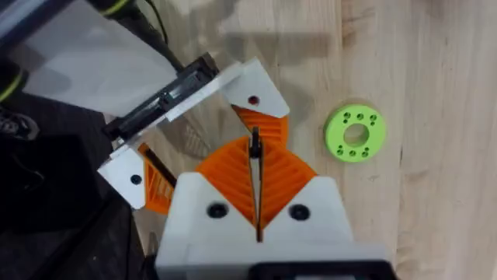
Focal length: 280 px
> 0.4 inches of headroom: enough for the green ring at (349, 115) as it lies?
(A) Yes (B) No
B
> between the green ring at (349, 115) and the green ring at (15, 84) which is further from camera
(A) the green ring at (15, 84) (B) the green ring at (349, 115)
B
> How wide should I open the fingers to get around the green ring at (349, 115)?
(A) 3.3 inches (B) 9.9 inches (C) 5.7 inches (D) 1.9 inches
A
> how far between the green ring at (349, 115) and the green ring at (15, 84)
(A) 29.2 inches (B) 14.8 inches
B
